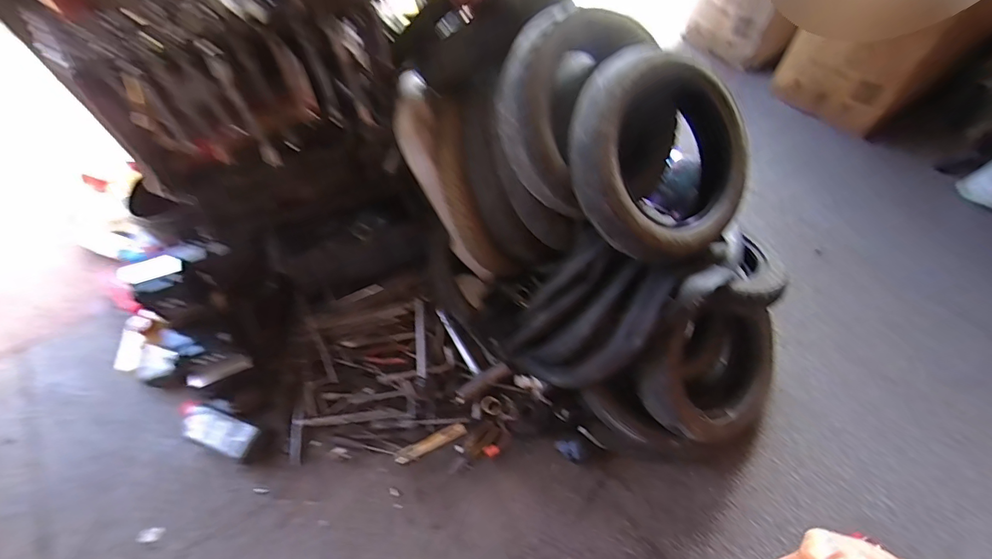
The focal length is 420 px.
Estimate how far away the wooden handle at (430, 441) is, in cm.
108.1
